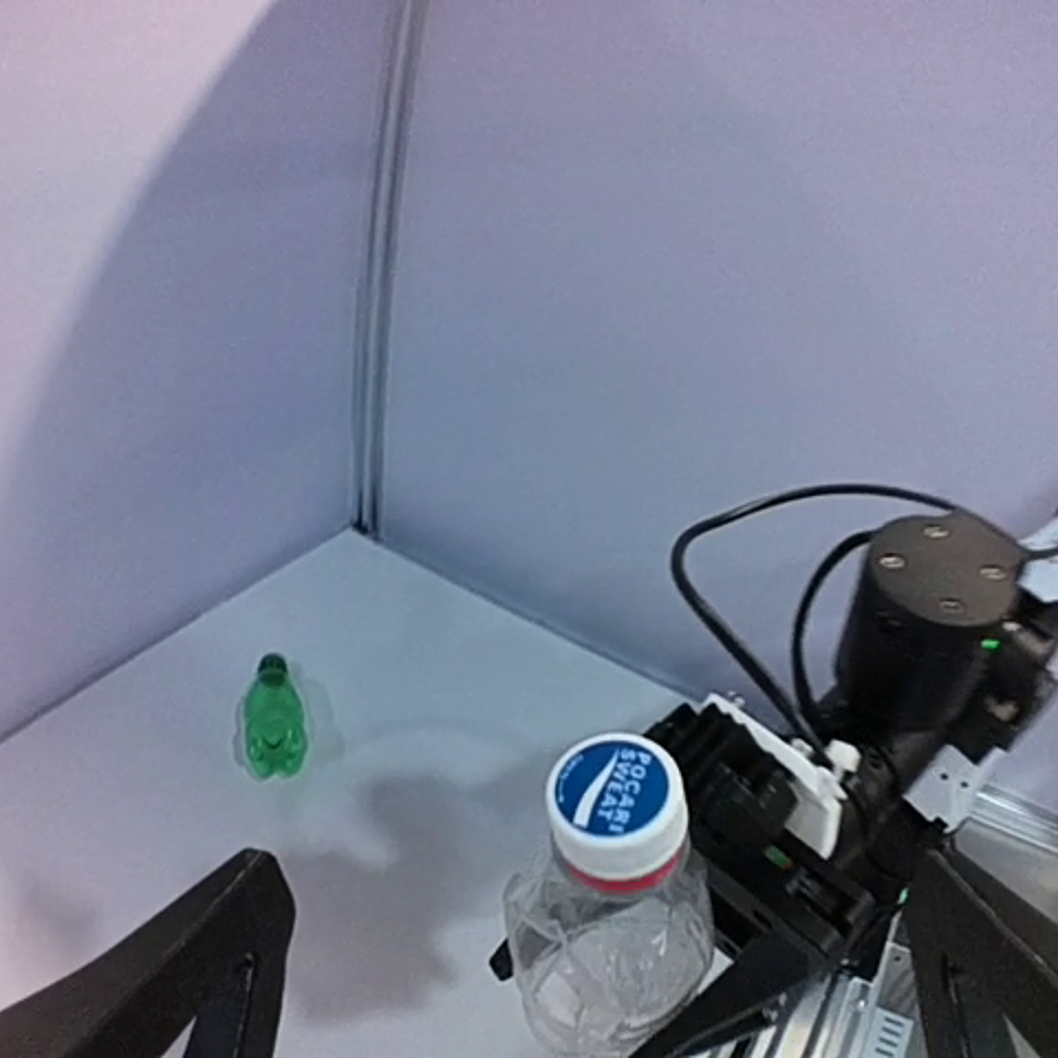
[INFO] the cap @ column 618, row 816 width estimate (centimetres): 2.9
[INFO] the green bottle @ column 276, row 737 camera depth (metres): 0.612
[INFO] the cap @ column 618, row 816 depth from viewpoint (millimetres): 147
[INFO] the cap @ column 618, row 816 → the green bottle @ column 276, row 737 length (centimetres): 56.5
